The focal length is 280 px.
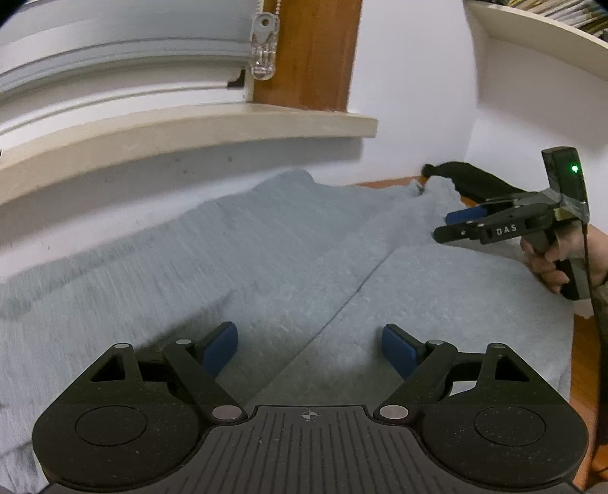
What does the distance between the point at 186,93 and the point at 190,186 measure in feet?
0.441

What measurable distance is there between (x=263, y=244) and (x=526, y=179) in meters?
0.744

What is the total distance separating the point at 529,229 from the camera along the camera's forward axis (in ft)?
0.583

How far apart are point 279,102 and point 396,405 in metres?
0.339

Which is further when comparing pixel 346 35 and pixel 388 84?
pixel 388 84

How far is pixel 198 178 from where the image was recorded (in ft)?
0.879

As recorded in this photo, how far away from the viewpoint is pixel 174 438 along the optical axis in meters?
0.048

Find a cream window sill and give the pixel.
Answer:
(189, 129)

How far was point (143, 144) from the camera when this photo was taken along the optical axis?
0.178 meters

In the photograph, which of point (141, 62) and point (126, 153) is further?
point (141, 62)

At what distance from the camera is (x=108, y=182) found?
20.5 centimetres

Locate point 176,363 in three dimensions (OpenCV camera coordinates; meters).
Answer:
(-0.042, 0.033, 0.081)

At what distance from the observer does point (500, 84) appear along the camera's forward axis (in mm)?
530

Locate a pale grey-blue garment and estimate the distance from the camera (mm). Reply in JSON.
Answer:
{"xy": [265, 243], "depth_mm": 228}

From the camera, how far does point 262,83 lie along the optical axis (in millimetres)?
313

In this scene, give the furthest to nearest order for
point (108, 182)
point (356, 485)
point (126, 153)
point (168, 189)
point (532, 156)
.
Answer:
point (532, 156) > point (168, 189) > point (108, 182) > point (126, 153) > point (356, 485)

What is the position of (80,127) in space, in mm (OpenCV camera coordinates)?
(-221, -128, 188)

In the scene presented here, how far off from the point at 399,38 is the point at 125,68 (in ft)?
1.267

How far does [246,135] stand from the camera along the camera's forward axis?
237mm
